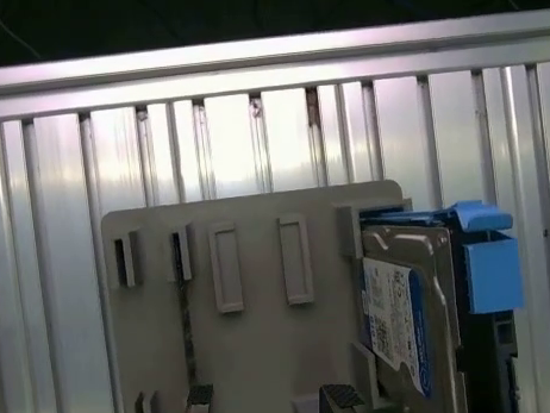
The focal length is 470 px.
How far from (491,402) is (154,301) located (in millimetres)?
212

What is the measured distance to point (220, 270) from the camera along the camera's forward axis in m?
0.313

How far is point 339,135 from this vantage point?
34.1 centimetres

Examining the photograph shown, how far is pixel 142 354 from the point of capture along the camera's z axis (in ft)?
1.033

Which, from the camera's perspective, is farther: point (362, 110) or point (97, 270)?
point (362, 110)

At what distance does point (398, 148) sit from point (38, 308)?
27.8 cm

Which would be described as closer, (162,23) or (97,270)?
(97,270)

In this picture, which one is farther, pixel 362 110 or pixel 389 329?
pixel 362 110

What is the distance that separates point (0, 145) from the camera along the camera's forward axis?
1.041 ft

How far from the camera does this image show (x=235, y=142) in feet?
1.093

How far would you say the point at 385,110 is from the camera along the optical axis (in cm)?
34.4

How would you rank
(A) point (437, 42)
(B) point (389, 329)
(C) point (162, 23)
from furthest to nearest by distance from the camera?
1. (C) point (162, 23)
2. (A) point (437, 42)
3. (B) point (389, 329)

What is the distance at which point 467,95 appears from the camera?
0.350 metres

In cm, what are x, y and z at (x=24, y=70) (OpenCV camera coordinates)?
(-17.5, -9.5, 31.9)

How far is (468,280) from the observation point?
0.181 m

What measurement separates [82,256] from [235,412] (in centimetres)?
15.1

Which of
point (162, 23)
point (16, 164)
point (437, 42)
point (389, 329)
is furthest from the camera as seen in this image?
point (162, 23)

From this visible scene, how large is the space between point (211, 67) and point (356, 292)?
187 millimetres

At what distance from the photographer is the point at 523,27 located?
353mm

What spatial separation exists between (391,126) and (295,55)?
8.4 cm

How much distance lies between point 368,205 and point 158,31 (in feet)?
3.174

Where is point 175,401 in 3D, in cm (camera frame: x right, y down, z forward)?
(-6.8, 13.3, 31.3)

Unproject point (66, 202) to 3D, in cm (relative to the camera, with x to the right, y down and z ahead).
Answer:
(-14.6, -0.3, 32.0)
